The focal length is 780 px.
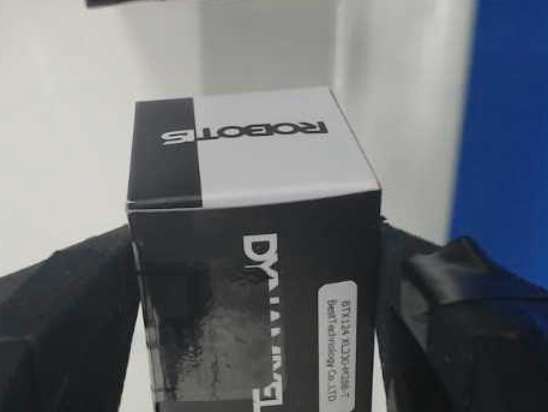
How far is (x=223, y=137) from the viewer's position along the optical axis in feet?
0.509

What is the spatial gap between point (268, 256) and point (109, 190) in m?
0.110

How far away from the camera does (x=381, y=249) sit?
138 millimetres

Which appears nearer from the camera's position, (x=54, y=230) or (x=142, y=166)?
(x=142, y=166)

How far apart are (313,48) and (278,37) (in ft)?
0.035

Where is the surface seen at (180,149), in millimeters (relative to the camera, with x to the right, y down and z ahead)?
(-18, -11, 151)

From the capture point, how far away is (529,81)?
24.3cm

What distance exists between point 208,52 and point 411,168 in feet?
0.225

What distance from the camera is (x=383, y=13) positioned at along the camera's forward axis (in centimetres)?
21.8

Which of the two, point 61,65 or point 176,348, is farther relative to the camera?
point 61,65

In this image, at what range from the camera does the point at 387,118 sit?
0.753 ft

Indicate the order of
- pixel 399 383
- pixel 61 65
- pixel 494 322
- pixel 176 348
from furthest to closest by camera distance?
pixel 61 65
pixel 176 348
pixel 399 383
pixel 494 322

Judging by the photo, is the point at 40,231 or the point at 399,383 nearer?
the point at 399,383

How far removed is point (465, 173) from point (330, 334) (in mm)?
120

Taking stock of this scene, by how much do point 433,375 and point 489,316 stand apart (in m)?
0.025

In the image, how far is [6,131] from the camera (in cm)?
22.6

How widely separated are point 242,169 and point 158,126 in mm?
27

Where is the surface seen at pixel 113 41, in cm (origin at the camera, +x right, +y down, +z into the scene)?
(-4.5, -4.6, 21.9)

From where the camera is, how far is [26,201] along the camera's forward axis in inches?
9.26

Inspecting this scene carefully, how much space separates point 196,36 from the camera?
0.221 metres

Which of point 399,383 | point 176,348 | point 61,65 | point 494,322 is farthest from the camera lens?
point 61,65

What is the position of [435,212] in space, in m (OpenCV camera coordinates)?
(0.050, 0.002, 0.244)

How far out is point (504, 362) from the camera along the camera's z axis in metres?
0.087
